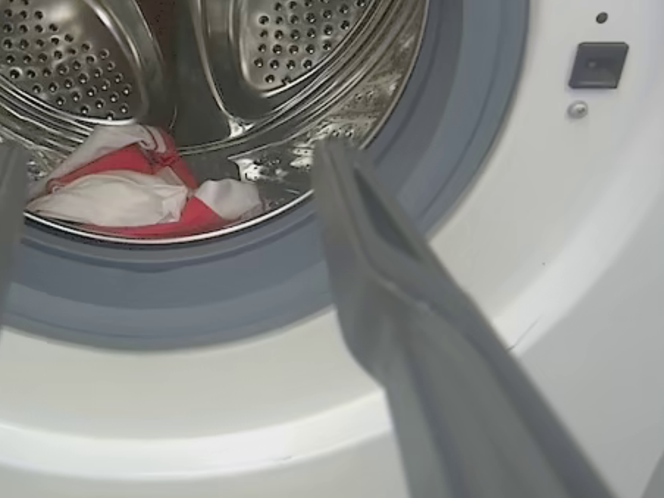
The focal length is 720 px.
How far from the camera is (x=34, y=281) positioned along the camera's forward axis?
1.247 ft

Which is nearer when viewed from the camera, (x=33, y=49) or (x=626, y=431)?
(x=626, y=431)

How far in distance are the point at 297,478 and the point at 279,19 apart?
0.43m

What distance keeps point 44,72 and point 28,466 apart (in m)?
0.42

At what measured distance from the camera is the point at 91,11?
0.65 metres

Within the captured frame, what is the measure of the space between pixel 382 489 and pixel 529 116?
0.24m

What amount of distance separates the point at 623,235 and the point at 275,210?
0.20m

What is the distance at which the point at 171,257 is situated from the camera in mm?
448

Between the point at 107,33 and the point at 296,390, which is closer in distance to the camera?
the point at 296,390

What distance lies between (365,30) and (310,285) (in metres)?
0.40

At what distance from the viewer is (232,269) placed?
0.42 m

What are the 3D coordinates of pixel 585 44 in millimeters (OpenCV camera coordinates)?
(113, -92, 341)

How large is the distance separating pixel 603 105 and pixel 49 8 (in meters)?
0.52

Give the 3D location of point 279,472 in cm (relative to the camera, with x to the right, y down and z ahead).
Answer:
(-3.3, 12.8, 44.8)

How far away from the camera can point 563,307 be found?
0.41 metres

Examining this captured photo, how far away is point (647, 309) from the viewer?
0.42 m

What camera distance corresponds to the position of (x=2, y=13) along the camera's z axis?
25.22 inches

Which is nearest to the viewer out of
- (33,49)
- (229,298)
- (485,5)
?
(485,5)

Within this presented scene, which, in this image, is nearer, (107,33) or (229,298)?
(229,298)

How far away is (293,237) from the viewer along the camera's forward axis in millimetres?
431

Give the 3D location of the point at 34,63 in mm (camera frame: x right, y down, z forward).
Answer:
(-300, -184, 678)

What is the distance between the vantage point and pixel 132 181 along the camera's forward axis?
1.603 feet

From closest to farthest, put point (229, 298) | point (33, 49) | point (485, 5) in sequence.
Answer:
point (485, 5) < point (229, 298) < point (33, 49)
